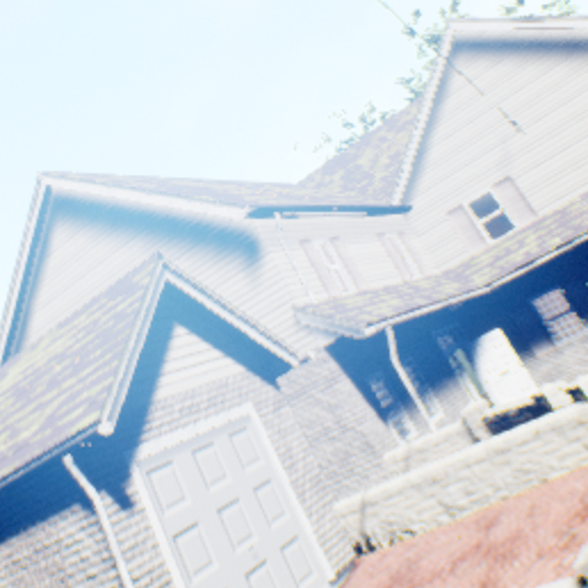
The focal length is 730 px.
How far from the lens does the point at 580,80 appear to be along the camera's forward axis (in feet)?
76.0

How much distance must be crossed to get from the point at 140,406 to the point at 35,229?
10640mm

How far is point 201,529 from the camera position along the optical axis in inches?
451

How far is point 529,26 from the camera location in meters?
23.1

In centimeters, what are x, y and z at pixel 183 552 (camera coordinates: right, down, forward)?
(-164, 351, 1096)

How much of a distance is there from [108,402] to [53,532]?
2167mm

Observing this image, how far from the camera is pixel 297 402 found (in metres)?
17.3

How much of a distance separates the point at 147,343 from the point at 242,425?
2.36m

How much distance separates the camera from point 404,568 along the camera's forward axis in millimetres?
12682

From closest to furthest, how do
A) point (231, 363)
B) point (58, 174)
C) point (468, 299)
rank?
point (231, 363) → point (58, 174) → point (468, 299)

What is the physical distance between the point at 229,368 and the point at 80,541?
4252 millimetres

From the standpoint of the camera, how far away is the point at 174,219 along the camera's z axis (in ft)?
60.4

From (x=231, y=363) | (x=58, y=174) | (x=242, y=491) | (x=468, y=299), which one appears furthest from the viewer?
(x=468, y=299)

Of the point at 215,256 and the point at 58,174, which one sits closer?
the point at 215,256

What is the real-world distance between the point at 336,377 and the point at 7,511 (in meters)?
7.78

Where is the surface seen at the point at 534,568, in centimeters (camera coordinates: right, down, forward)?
(272, 313, 1022)

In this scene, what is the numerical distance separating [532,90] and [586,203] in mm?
3863

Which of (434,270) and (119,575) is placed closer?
(119,575)

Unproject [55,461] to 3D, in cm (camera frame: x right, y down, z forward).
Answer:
(-326, 223, 1007)

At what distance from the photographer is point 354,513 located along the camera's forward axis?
14.1m

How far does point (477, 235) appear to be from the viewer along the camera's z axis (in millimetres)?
25120

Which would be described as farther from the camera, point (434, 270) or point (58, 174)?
point (434, 270)

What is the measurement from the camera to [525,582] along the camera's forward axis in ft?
32.9
